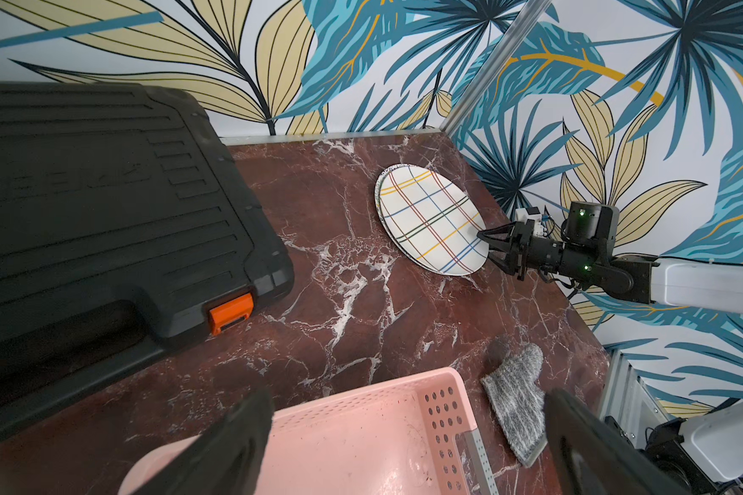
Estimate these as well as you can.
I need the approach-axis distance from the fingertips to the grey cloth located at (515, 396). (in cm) 22.4 cm.
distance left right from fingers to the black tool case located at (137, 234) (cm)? Left 23.5 cm.
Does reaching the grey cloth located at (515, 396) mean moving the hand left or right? Right.
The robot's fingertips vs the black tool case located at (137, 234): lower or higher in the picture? Lower.
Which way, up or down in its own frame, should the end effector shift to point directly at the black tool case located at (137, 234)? Down.
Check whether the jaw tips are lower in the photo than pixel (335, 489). No.
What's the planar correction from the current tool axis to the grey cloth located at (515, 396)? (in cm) Right 16.7 cm, down 30.9 cm.
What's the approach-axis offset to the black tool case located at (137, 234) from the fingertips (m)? 0.162 m.
